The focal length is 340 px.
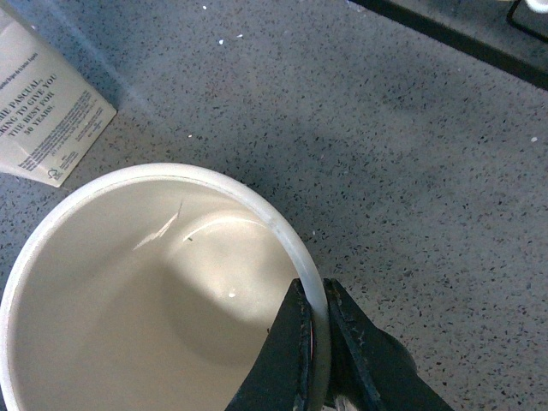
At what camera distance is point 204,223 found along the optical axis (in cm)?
15.3

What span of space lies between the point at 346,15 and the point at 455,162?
13.7 cm

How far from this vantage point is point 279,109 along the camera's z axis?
244mm

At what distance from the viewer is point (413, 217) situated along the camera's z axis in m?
0.217

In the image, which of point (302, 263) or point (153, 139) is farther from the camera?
point (153, 139)

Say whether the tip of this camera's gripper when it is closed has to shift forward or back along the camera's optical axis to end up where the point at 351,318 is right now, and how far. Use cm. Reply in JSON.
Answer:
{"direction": "back", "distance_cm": 2.2}

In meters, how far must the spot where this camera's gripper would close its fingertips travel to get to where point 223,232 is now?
0.063

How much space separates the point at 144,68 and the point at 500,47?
0.852ft

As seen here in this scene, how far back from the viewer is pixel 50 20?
286 millimetres

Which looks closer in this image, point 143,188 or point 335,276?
point 143,188

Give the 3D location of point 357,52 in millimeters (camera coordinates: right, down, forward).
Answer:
(61, -115, 249)

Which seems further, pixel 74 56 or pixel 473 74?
pixel 74 56

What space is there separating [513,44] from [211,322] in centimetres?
26.6

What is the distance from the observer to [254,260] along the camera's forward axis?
15.4 centimetres

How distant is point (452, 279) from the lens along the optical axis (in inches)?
8.13

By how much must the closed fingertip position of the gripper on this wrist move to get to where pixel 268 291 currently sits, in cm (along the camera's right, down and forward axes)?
(-1.1, 1.5, 5.4)

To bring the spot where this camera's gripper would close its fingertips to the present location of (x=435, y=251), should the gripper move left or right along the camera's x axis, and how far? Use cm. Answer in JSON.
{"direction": "right", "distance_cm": 9.2}

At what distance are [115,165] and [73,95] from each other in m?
0.054

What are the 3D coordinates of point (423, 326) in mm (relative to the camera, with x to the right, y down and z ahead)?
(89, 70, 202)

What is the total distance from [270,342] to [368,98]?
20.9 cm

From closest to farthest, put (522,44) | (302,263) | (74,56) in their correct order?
1. (302,263)
2. (522,44)
3. (74,56)

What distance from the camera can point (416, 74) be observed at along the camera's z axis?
0.240 meters

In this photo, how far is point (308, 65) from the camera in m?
0.250

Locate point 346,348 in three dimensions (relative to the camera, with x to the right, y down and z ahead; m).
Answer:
(0.015, 0.029, 0.070)

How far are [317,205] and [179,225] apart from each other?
10.4 centimetres

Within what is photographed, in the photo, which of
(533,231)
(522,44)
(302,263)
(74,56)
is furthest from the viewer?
(74,56)

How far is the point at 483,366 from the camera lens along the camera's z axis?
0.637 feet
